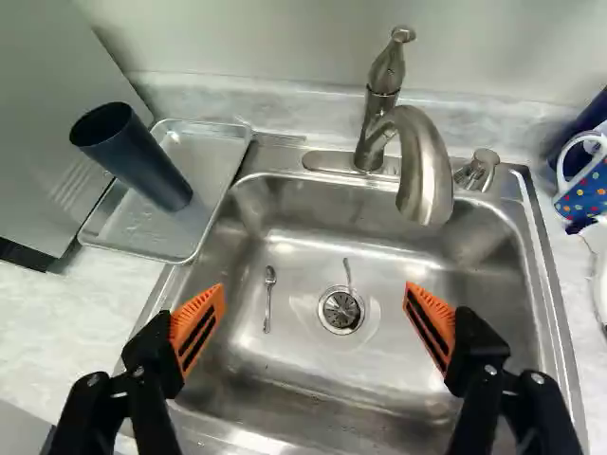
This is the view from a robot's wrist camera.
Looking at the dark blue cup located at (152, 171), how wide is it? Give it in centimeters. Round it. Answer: 8 cm
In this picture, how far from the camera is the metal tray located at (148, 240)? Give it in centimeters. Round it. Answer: 41 cm
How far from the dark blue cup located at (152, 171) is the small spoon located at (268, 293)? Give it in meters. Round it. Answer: 0.35 m
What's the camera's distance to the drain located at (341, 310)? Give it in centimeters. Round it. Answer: 55 cm
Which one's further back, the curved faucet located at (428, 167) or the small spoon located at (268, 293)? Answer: the small spoon
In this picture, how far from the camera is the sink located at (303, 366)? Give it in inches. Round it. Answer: 20 in
